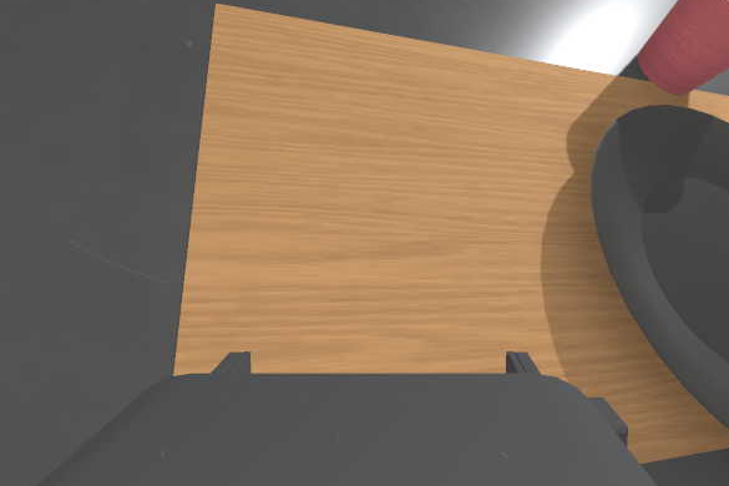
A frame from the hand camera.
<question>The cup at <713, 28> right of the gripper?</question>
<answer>yes</answer>
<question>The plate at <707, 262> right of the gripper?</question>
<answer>yes</answer>
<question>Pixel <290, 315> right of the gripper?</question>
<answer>no</answer>
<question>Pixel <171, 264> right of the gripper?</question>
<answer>no</answer>
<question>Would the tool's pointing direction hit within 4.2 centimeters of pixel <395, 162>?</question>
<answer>no</answer>
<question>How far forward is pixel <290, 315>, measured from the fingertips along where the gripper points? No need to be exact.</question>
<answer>about 3 centimeters</answer>
